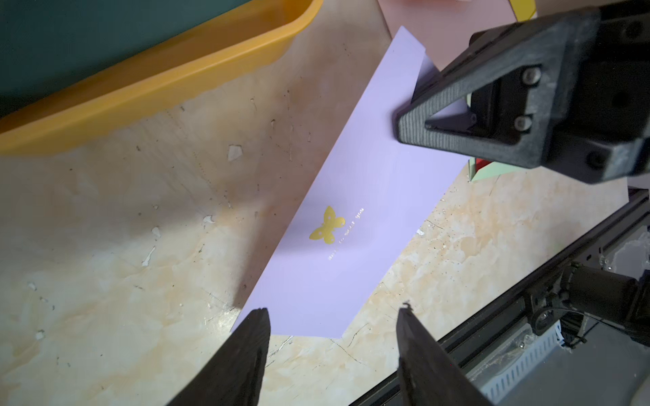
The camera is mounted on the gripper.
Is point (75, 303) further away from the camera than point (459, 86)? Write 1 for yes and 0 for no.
1
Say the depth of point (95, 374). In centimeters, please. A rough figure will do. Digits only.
16
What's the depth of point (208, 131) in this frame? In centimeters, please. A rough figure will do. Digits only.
18
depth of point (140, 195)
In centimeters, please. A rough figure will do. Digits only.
17
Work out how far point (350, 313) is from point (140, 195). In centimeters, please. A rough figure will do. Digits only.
19
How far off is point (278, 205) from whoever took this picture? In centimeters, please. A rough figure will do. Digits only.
20
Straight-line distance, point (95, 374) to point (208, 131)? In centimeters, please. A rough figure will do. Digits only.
18
